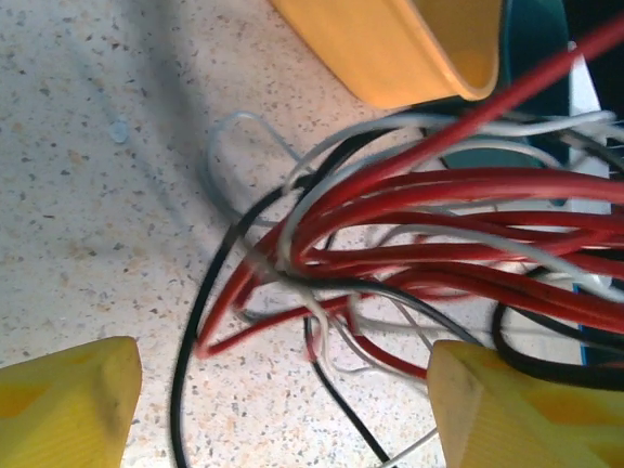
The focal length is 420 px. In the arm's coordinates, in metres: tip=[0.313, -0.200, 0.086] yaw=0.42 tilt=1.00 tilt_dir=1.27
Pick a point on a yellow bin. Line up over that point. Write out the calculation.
Yellow bin: at (401, 21)
Where the gripper would land: (130, 338)
Error right in the image: about 0.080 m
Error up in the image: about 0.132 m
Image right, in the arm's axes = (cos(yaw), sin(yaw)) = (cos(0.42), sin(0.42)) = (0.913, 0.408)
Image up, in the arm's axes = (-sin(yaw), cos(yaw)) = (-0.408, 0.913)
Move = error right * image right + error up * image up = 0.080 * (0.913, 0.408) + 0.132 * (-0.408, 0.913) = (0.019, 0.153) m
Target = tip + move = (0.313, -0.200) + (0.019, 0.153) = (0.332, -0.047) m
Distance to move = sqrt(0.019^2 + 0.153^2) = 0.154 m
Lined up before the move (within 0.02 m)? 0.154 >= 0.02, so no
